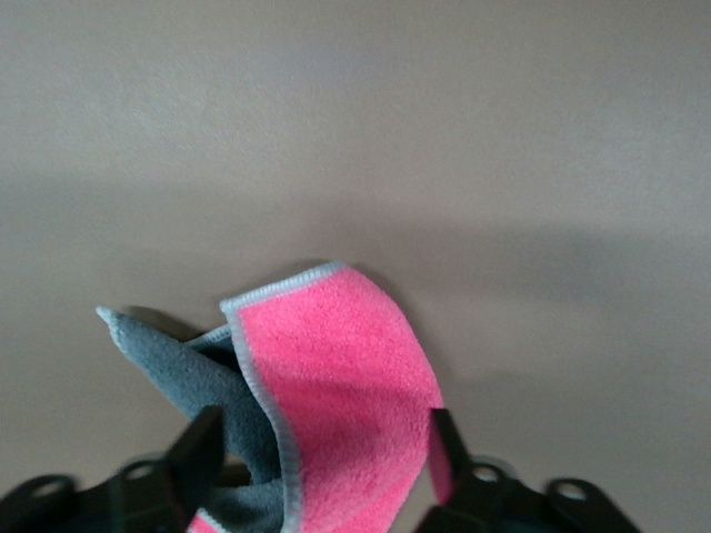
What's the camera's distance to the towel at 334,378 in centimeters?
I'd estimate 18.0 centimeters.
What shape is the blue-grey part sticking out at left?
It tapers to a pointed corner.
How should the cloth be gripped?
Pinch a fold or edge firmly.
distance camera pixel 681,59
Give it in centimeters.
Roughly 17.7 centimeters.
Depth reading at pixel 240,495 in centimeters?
I'd estimate 17.7 centimeters.
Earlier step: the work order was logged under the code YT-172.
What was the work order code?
The work order code was YT-172.
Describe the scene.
A soft cloth, bright pink on one side and blue-grey on the other, lies folded and crumpled on a plain grey-beige surface. Two black gripper fingers reach in from the bottom edge, one on each side of the cloth. The rest of the surface is empty, with soft shadows across it.
